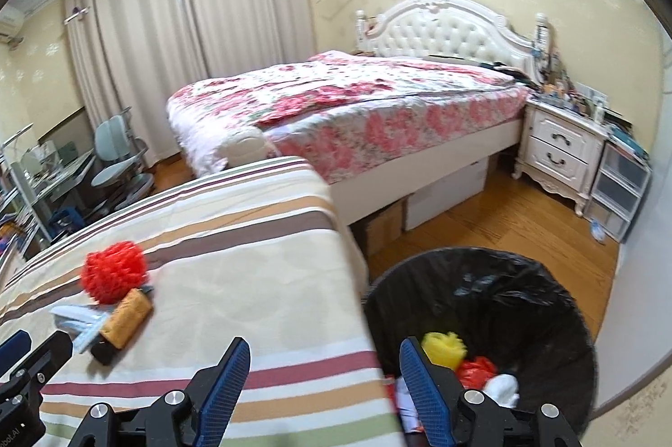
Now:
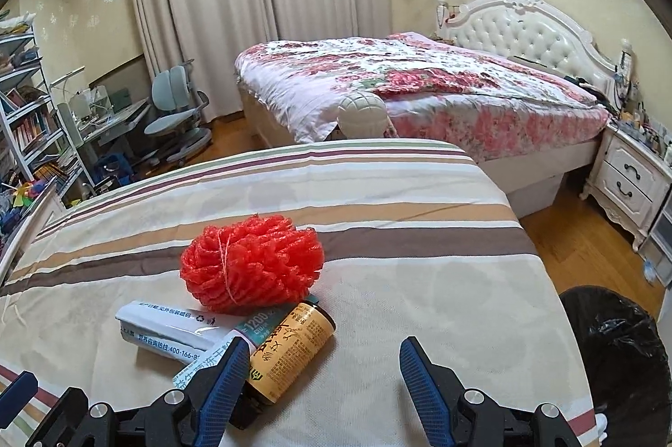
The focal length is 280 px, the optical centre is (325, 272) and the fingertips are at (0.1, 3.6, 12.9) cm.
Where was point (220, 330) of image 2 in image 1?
[100, 312]
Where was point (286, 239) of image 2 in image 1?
[124, 253]
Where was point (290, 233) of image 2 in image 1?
[126, 250]
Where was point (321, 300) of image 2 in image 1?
[154, 288]
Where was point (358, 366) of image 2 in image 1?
[162, 322]
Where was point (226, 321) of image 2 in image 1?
[104, 308]
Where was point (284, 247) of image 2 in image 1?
[122, 258]
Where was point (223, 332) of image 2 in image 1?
[101, 313]
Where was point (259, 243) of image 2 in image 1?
[110, 258]
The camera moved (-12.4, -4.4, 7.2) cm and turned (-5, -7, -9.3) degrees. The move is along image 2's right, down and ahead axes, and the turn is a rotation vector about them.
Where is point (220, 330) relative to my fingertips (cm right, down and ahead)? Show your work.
In image 1: (100, 312)
Lens distortion: large, but it mostly cancels out here
With the camera's turn undone = (100, 312) rotated by (5, 7, 9.3) degrees = (151, 254)
Parallax in y = 254 − 330 = -76 px
Pixels from centre = 254 − 272 = -18 px
Depth = (focal length × move down − pixels from centre × move ahead) ÷ parallax = (280 × (-4.4) − (-18) × 7.2) ÷ (-76) = (-1232 − (-129.6)) ÷ (-76) = -1102.4 ÷ (-76) = 14.5 cm
Right of the camera ≈ -5.9 cm
Down from the camera ≈ 3.2 cm
Offset = (right, down, depth) − fingertips = (-5.9, 3.2, 14.5) − (0.1, 3.6, 12.9) = (-6.0, -0.4, 1.6) cm
Between the fingers? no
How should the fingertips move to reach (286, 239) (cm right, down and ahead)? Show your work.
In image 1: (124, 253)
Lens distortion: too large to triangulate
Depth by eye ≈ 13.9 cm
Right of the camera = (x − centre x) × depth ÷ focal length = (286 − 325) × 13.9 ÷ 280 = -1.9 cm
Down from the camera = (y − centre y) × depth ÷ focal length = (239 − 272) × 13.9 ÷ 280 = -1.6 cm
Offset = (right, down, depth) − fingertips = (-1.9, -1.6, 13.9) − (0.1, 3.6, 12.9) = (-2.0, -5.2, 1.0) cm
Between the fingers? no
